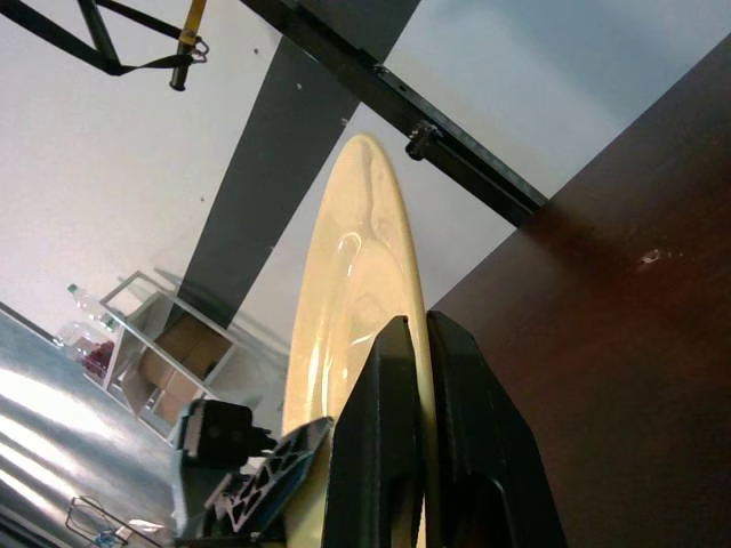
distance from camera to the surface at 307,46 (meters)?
0.674 m

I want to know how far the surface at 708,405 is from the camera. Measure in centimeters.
21.8 cm

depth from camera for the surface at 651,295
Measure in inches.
11.8 in

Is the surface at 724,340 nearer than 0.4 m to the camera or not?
Yes

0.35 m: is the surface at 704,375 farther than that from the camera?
No

